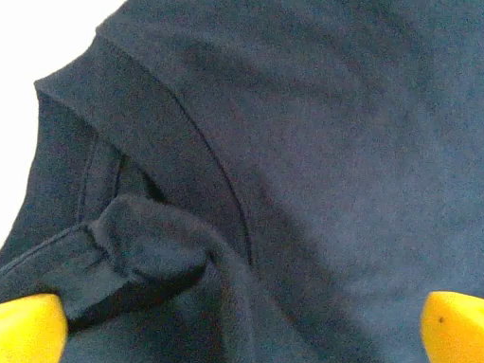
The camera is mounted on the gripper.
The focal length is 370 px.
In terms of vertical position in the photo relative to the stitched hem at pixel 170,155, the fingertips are further down.
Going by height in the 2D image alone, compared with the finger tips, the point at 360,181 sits higher.
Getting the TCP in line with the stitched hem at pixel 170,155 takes 24 mm to the left and 24 mm up.
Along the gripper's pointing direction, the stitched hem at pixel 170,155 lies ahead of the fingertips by 43 mm.
